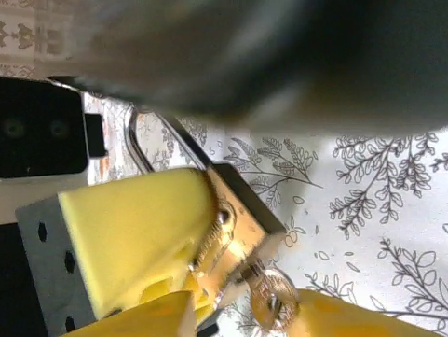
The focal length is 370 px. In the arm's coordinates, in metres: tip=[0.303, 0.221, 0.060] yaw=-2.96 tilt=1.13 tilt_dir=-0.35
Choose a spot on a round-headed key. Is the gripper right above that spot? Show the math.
Round-headed key: pixel (271, 304)
Going straight down, the gripper lands at: (368, 280)
Error right in the picture ≈ 0.007 m (measured parallel to the ground, though from here the point appears left of the landing spot)
Error up in the picture ≈ 0.002 m
Picture right, in the arm's axes = (cos(yaw), sin(yaw)) = (cos(-2.96), sin(-2.96)) = (-0.984, -0.181)
Picture up, in the arm's axes = (-sin(yaw), cos(yaw)) = (0.181, -0.984)
Move = error right × picture right + error up × picture up = 0.007 × (-0.984, -0.181) + 0.002 × (0.181, -0.984) = (-0.007, -0.003) m
Goal = tip + move = (0.303, 0.221) + (-0.007, -0.003) = (0.296, 0.218) m
Distance to move = √((-0.007)² + (-0.003)²) = 0.008 m
Lined up (within 0.02 m)? 0.008 < 0.02, so yes
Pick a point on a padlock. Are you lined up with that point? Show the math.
Padlock: pixel (249, 225)
Going straight down, the gripper lands at: (368, 280)
Error right in the picture ≈ 0.007 m (measured parallel to the ground, though from here the point appears left of the landing spot)
Error up in the picture ≈ 0.022 m
Picture right, in the arm's axes = (cos(yaw), sin(yaw)) = (cos(-2.96), sin(-2.96)) = (-0.984, -0.181)
Picture up, in the arm's axes = (-sin(yaw), cos(yaw)) = (0.181, -0.984)
Move = error right × picture right + error up × picture up = 0.007 × (-0.984, -0.181) + 0.022 × (0.181, -0.984) = (-0.003, -0.023) m
Goal = tip + move = (0.303, 0.221) + (-0.003, -0.023) = (0.300, 0.198) m
Distance to move = √((-0.003)² + (-0.023)²) = 0.023 m
Lined up (within 0.02 m)? 0.023 ≥ 0.02, so no
